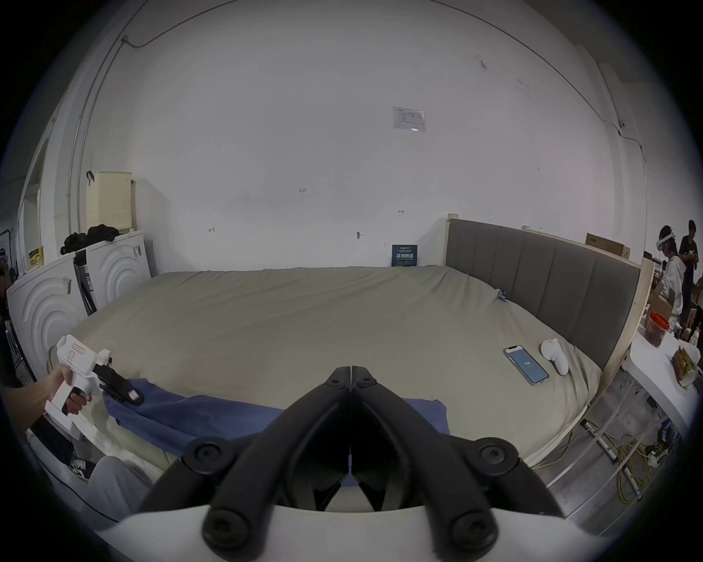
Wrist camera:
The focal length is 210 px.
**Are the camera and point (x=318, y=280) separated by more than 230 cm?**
no

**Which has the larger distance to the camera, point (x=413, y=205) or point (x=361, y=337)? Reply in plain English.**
Of point (x=413, y=205) and point (x=361, y=337), the camera is farther from point (x=413, y=205).

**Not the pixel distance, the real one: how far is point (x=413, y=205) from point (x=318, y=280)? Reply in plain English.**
From point (x=413, y=205) to point (x=318, y=280) it is 77.7 cm.

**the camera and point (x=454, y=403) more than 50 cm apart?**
no

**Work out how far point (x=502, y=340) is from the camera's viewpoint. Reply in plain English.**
Point (x=502, y=340) appears at a camera distance of 48.5 cm.

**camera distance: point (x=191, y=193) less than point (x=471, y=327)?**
no

